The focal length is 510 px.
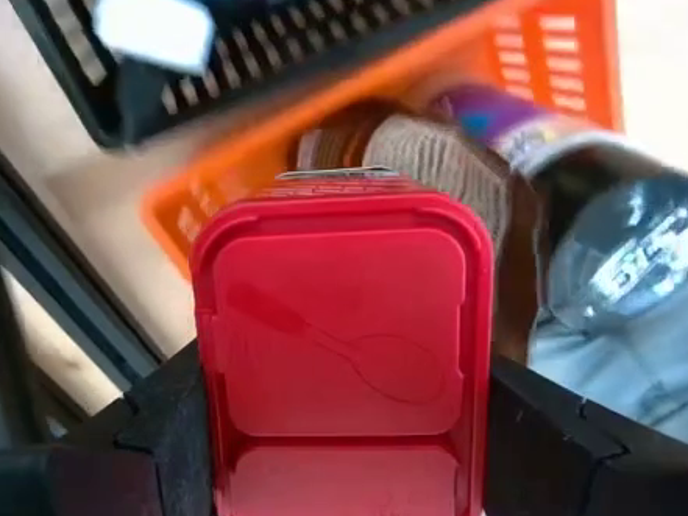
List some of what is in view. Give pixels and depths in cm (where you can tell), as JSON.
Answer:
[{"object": "dark jar", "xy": [443, 144]}, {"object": "red can", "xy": [337, 362], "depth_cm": 7.9}]

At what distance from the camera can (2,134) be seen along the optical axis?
170mm

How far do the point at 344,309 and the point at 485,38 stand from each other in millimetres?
163

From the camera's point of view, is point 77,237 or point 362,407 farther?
point 77,237

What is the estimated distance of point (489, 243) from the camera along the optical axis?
0.08m

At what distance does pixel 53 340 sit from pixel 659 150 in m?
0.30

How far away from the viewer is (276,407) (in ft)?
0.26

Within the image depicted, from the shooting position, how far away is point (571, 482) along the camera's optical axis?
0.07 meters

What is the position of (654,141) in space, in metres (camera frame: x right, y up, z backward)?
(0.144, 0.055, -0.252)

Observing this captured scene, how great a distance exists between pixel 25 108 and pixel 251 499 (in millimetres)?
161

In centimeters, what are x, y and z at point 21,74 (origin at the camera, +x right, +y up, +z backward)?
(-11.2, 6.4, -16.4)

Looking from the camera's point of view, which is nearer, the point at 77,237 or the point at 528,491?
the point at 528,491

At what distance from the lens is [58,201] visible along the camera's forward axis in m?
0.19

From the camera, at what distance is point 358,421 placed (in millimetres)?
82

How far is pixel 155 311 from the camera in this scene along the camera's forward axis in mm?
230

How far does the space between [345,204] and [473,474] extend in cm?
5.0

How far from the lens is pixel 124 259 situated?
211 mm

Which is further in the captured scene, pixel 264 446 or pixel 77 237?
pixel 77 237
